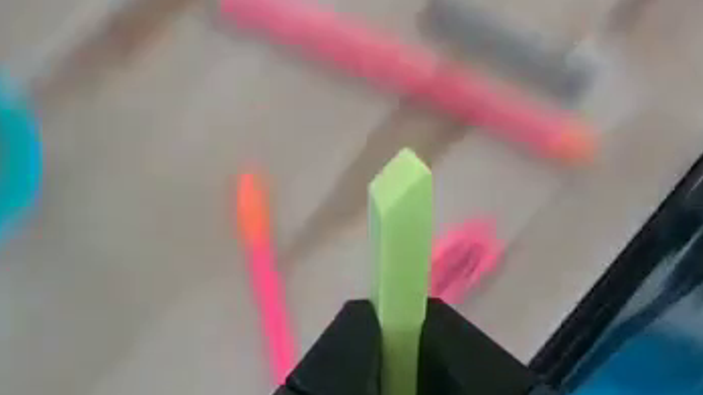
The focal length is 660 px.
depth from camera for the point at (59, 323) Around 21.8cm
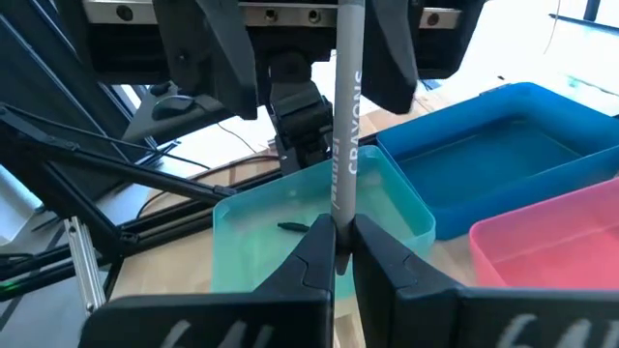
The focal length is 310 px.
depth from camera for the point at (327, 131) Around 46.6cm
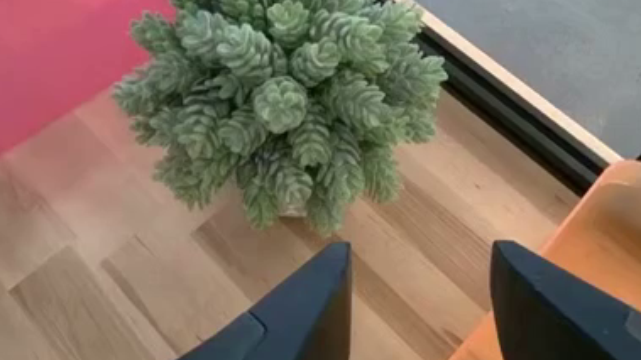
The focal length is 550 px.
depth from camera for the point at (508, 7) Around 150.5cm
